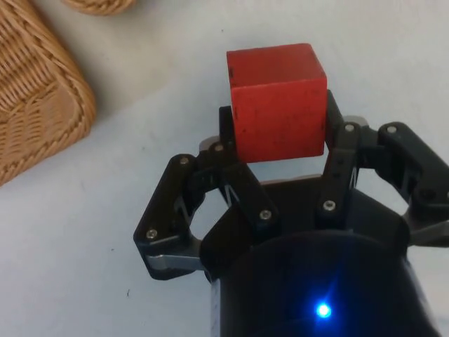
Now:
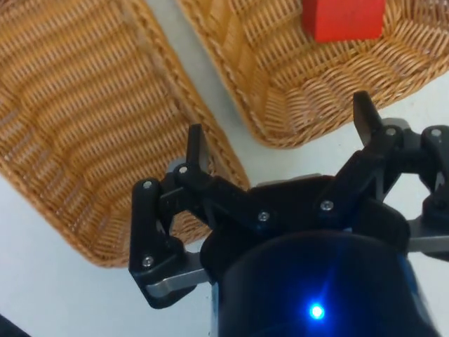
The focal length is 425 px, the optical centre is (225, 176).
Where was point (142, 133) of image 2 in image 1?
out of view
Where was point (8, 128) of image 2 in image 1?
out of view
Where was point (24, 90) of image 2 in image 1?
out of view
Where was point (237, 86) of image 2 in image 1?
out of view
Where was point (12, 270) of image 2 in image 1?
out of view
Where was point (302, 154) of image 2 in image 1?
[177, 46]
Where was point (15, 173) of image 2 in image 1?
out of view
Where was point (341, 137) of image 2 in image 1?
[223, 18]
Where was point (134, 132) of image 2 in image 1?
out of view
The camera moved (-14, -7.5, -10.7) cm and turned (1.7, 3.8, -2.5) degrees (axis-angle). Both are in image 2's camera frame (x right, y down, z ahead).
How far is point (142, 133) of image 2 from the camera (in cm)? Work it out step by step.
In image 1: out of view, so can't triangulate
Estimated depth ≈ 43.5 cm
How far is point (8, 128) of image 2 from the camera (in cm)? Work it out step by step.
In image 1: out of view, so can't triangulate
Estimated depth ≈ 40.5 cm
